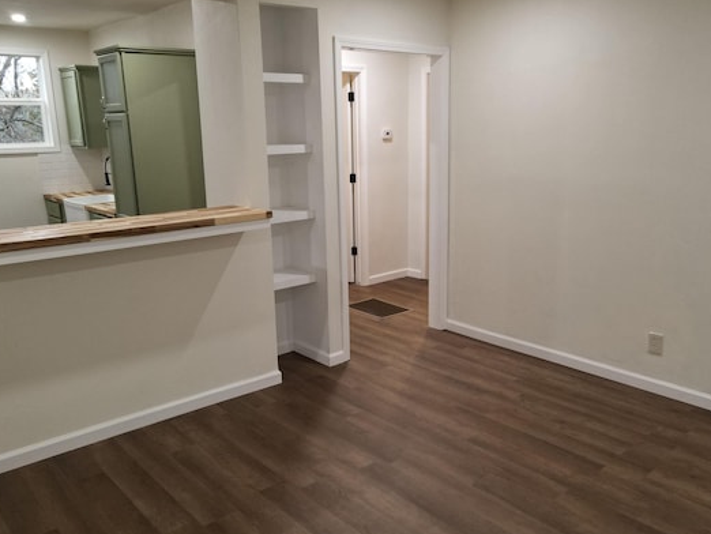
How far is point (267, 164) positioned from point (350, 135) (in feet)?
7.42

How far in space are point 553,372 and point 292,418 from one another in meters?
1.73

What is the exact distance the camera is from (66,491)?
272 centimetres

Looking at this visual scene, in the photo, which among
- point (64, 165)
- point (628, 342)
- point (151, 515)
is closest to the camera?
point (151, 515)

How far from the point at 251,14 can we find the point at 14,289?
185cm

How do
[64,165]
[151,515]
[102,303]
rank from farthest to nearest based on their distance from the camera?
[64,165] → [102,303] → [151,515]

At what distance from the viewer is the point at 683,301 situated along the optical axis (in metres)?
3.33

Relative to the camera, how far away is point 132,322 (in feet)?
10.4

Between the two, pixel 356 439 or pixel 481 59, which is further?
pixel 481 59

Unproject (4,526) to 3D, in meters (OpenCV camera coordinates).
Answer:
(-1.42, 1.05, 2.48)

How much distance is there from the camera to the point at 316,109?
3.72 meters

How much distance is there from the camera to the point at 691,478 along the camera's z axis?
2665 millimetres

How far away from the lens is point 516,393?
3.60m

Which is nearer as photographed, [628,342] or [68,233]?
[68,233]

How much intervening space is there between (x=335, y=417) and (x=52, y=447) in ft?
4.66

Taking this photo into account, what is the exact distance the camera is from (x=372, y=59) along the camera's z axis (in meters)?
5.70

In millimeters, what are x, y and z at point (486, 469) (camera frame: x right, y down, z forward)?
(611, 941, 2794)

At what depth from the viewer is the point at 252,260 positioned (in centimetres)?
356

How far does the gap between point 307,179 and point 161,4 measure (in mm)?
2214

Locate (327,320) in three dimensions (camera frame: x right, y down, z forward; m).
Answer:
(-0.18, 0.36, 4.02)

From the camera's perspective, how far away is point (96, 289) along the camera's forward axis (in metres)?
3.04

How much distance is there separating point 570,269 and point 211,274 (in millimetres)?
2232

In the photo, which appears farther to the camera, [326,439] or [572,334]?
[572,334]
